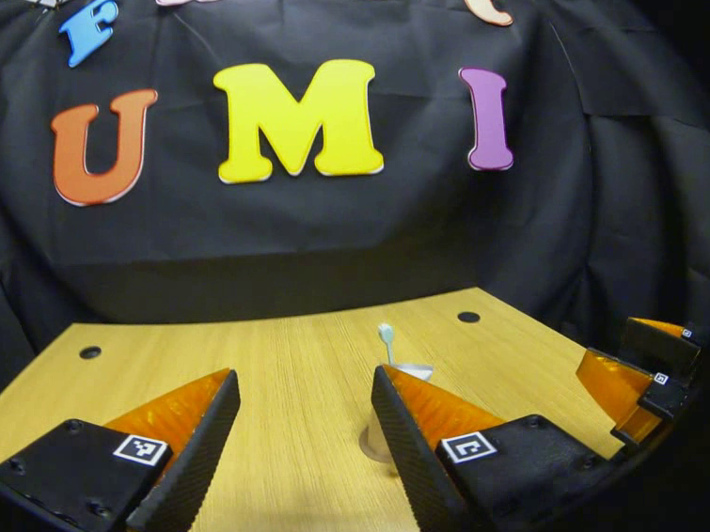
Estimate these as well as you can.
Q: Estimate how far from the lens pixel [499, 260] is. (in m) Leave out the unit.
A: 0.692
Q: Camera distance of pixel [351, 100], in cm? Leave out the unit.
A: 49.0
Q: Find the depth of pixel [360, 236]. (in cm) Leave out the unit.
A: 59.1
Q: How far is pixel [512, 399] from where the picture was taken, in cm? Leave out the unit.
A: 37.2
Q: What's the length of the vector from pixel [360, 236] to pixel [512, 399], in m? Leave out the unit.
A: 0.438
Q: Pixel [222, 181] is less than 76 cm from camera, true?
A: Yes
